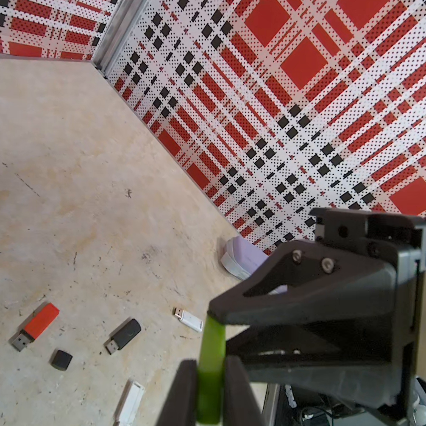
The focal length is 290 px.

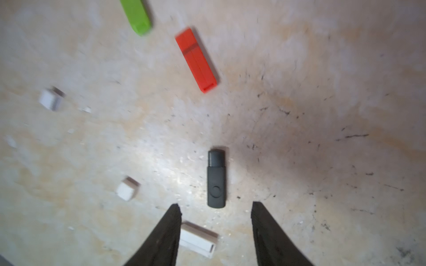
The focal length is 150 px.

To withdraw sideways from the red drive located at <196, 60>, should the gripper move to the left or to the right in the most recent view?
right

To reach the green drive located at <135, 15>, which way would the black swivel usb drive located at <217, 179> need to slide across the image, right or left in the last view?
left

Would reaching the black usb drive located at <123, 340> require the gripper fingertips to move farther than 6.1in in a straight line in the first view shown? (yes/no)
yes

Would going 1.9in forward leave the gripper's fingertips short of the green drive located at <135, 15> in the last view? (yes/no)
yes

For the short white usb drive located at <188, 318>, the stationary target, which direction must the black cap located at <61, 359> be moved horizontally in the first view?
right

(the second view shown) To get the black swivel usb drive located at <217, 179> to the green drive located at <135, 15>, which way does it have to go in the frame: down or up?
up

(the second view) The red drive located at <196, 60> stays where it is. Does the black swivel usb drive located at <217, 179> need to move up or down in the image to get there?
up

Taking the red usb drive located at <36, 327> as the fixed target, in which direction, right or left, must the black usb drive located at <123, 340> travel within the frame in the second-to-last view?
left

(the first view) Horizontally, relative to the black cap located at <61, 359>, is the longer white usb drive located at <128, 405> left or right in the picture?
right

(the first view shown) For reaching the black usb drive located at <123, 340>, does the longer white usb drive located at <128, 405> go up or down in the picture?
up

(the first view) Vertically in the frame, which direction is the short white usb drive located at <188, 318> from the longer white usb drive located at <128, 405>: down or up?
up

